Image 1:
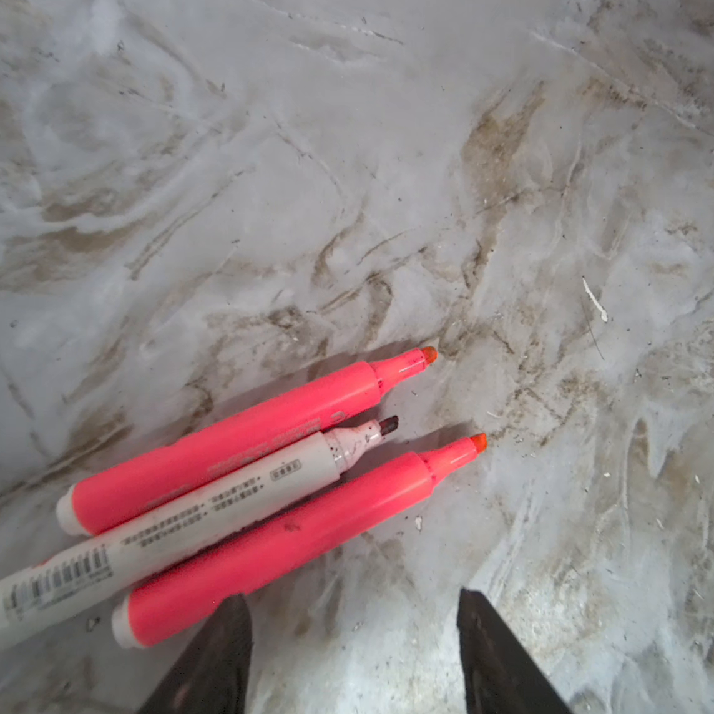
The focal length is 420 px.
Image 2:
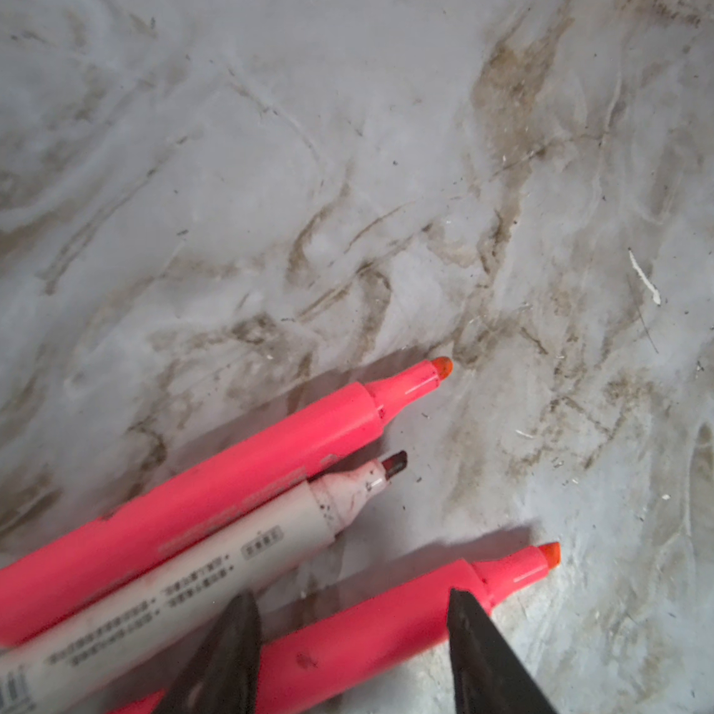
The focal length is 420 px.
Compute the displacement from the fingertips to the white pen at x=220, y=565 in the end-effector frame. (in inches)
1.2 in to the left; 0.5 in up; 0.2 in forward

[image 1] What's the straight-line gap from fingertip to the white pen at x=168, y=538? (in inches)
2.3 in

